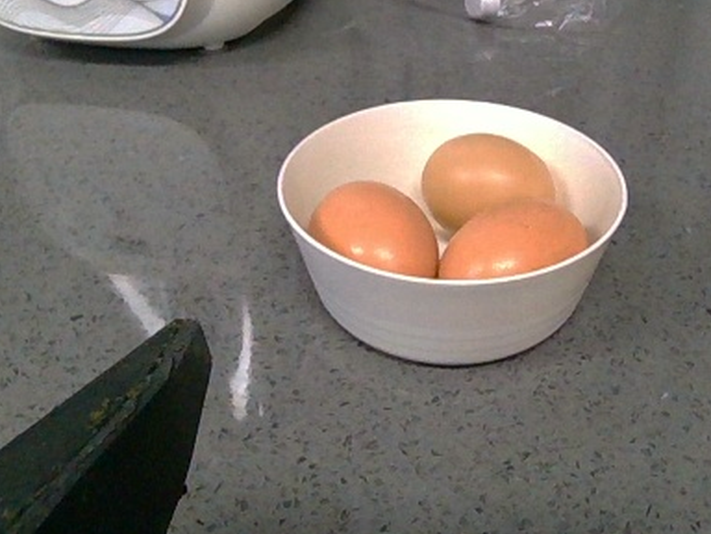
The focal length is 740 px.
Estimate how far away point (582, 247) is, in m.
0.23
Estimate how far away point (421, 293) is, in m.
0.21
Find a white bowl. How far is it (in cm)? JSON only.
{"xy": [430, 321], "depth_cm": 21.8}
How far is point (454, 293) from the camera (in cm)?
20.7
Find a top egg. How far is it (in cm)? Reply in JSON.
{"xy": [476, 173], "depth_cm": 27.1}
